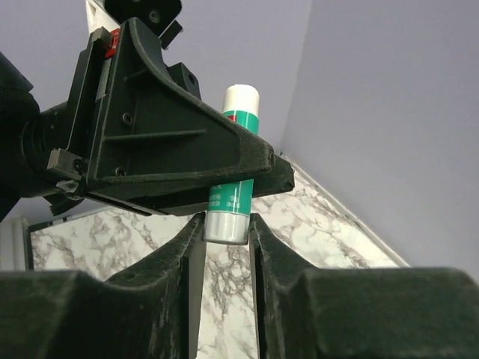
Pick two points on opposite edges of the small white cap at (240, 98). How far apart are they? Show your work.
Real size: about 1.6 cm
Endpoints: (225, 97), (259, 101)
Size in the image = sqrt((259 - 225)^2 + (101 - 97)^2) = 34 px
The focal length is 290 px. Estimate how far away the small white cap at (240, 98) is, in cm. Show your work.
Depth = focal length * real size / size in the image = 290 * 1.6 / 34 = 13.6 cm
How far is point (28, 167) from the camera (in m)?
0.19
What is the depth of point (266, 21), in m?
0.69
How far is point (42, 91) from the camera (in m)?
0.53
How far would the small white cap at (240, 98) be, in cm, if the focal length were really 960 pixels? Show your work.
Depth = focal length * real size / size in the image = 960 * 1.6 / 34 = 45.2 cm
